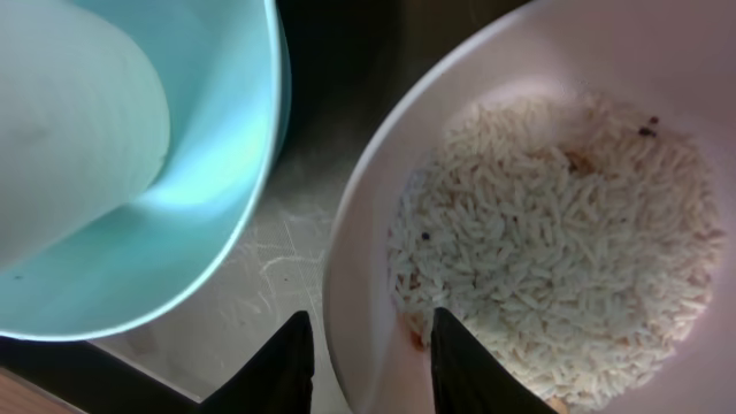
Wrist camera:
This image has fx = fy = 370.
> If you stretched a string from the surface at (x=147, y=227) straight to the surface at (x=173, y=147), how long would it be?
2.6 cm
> How far is the surface at (x=173, y=147) from me, looking through this camera?
11.5 cm
> Judge whether the surface at (x=147, y=227) lies more than 5 cm away from the camera.
yes
